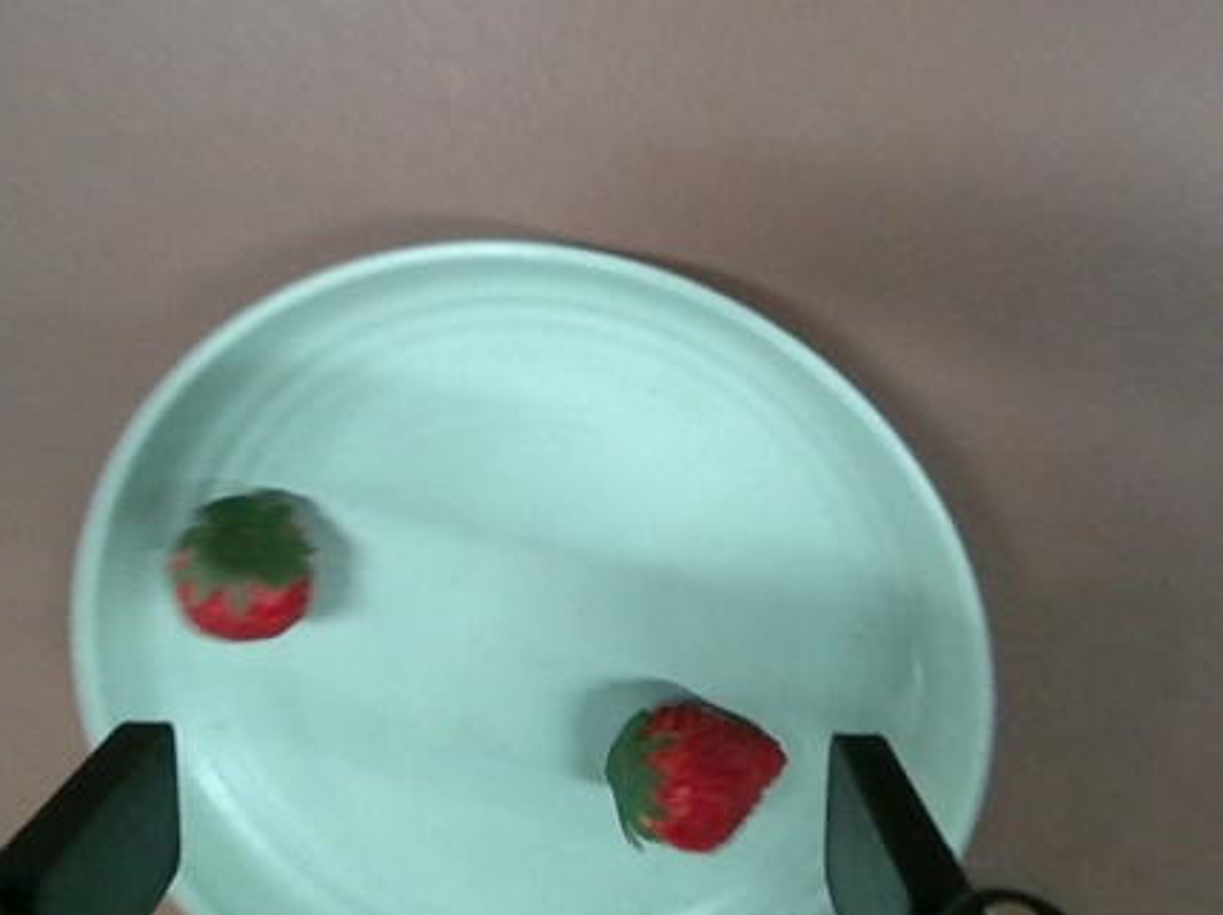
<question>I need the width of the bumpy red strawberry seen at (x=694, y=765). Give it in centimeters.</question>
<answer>3.3</answer>
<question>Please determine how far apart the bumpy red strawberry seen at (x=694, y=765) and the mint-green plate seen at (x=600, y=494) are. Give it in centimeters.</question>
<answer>6.4</answer>
